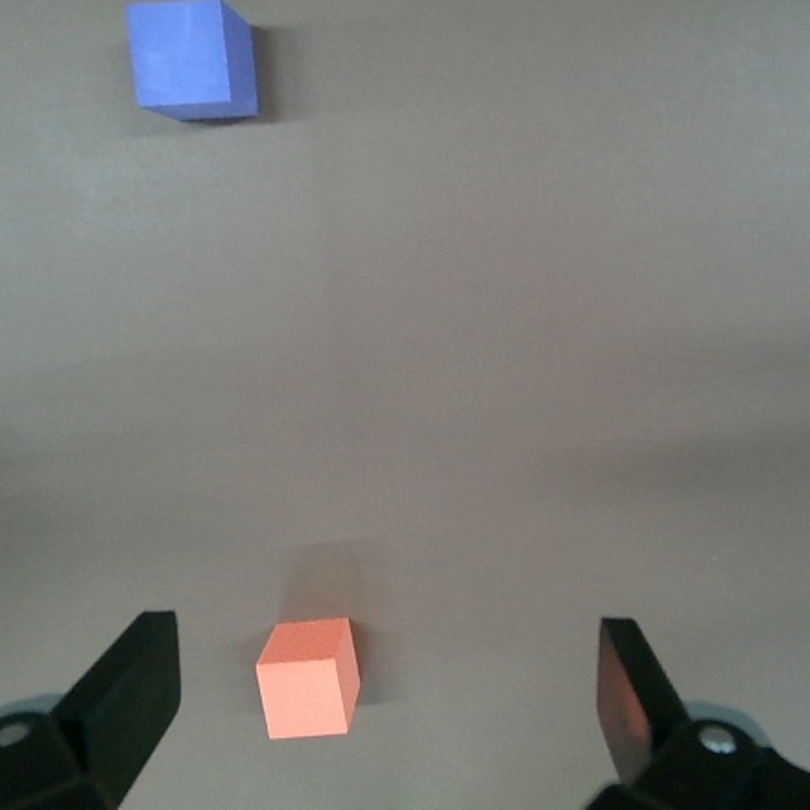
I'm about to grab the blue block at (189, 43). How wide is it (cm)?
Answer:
Somewhere near 7.7 centimeters.
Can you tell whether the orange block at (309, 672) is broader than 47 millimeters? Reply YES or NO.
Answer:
YES
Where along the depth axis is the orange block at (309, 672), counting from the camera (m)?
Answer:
That's 0.519 meters.
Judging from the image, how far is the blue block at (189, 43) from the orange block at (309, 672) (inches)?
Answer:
Straight line: 17.1 inches.
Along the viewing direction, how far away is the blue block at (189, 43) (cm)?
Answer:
43.3 centimeters, roughly.
